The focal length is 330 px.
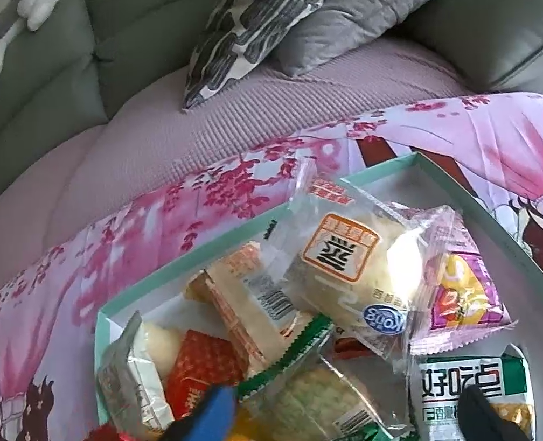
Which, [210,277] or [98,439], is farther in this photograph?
[210,277]

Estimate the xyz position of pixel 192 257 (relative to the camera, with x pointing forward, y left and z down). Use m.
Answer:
(0.250, 0.061, 0.026)

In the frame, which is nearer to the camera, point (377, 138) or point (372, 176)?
point (372, 176)

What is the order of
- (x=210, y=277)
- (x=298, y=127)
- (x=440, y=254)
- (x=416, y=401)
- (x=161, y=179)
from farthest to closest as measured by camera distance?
(x=161, y=179) > (x=298, y=127) > (x=210, y=277) > (x=440, y=254) > (x=416, y=401)

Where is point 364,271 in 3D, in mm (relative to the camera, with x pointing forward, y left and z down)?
(134, -39, 21)

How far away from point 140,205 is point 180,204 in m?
0.07

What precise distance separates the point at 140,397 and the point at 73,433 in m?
0.14

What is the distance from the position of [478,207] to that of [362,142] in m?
0.15

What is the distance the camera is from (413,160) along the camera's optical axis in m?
0.25

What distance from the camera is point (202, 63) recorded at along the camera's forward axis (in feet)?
1.56

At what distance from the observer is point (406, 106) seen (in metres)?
0.35

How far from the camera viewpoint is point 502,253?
6.89 inches

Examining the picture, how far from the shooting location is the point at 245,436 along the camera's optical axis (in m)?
0.14

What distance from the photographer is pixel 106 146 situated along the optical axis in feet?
1.91

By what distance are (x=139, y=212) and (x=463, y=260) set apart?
0.33 meters

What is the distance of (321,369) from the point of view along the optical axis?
0.455 feet

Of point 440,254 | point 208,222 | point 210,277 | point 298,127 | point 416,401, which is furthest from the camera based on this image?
point 298,127

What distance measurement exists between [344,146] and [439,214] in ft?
0.59

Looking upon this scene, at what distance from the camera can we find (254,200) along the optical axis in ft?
1.00

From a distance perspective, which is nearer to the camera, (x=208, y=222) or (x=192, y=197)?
(x=208, y=222)

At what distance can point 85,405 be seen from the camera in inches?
8.82

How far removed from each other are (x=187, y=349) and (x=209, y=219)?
127 mm

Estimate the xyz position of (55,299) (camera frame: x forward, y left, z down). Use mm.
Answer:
(332, 265, 74)
